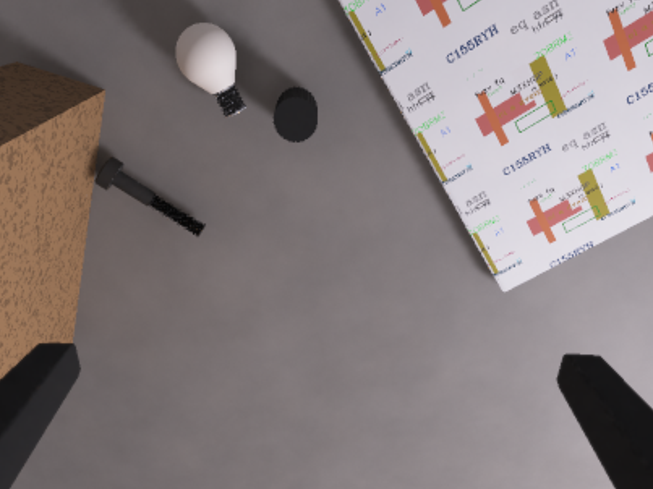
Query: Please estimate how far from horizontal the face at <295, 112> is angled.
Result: roughly 0°
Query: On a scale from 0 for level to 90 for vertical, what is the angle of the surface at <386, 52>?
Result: roughly 0°
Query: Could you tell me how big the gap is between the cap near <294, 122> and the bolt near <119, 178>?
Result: roughly 78mm
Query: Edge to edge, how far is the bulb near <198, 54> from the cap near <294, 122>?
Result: roughly 16mm
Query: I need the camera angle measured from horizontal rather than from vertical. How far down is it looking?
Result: roughly 65°
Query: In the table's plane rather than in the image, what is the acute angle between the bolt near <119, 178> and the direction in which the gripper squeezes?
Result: roughly 36°
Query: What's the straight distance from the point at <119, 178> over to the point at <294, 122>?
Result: roughly 111mm
